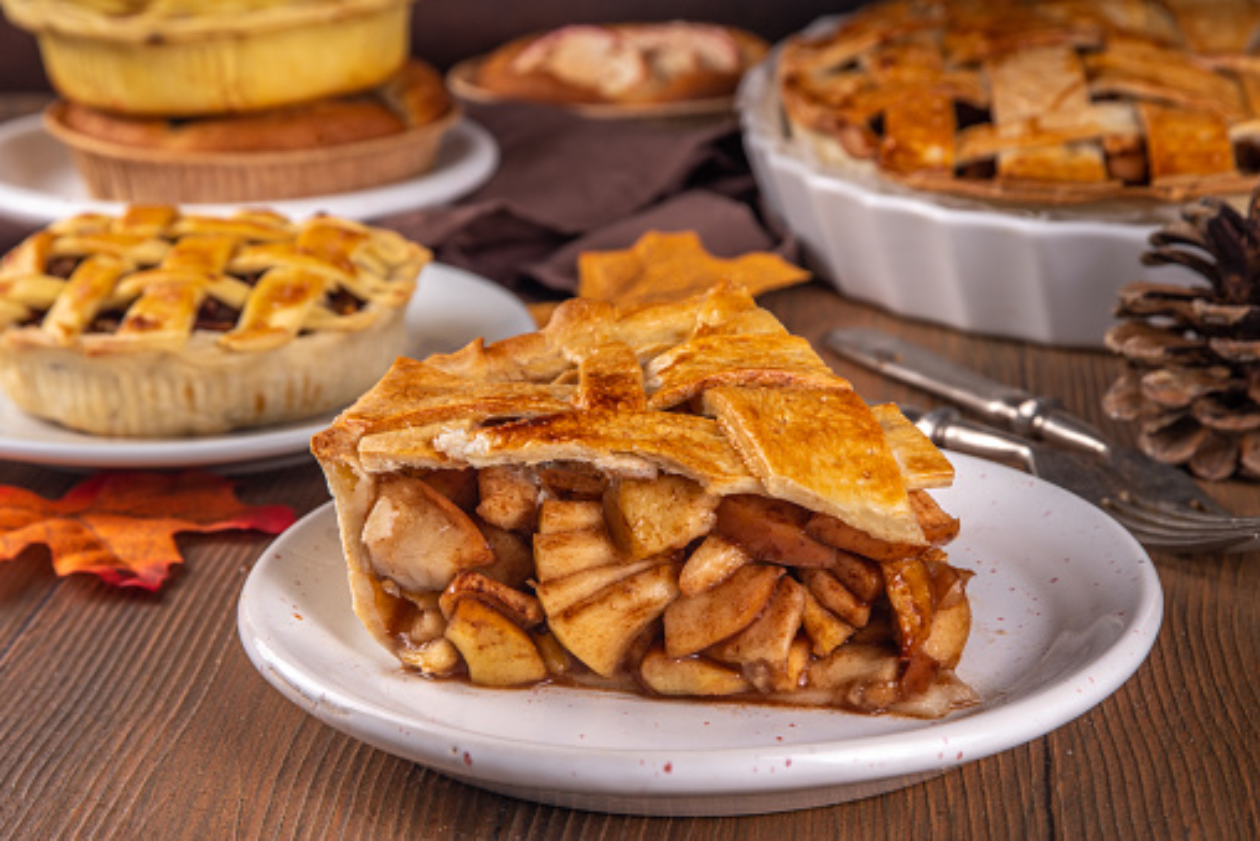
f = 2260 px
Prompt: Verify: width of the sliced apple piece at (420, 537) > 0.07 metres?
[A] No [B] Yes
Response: A

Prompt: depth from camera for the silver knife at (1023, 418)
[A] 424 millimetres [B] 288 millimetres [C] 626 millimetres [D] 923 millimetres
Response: C

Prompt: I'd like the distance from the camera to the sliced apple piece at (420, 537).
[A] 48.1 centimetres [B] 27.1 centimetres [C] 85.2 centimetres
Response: A

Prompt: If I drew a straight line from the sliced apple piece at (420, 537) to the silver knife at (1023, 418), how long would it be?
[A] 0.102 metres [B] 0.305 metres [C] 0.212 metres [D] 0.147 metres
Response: C

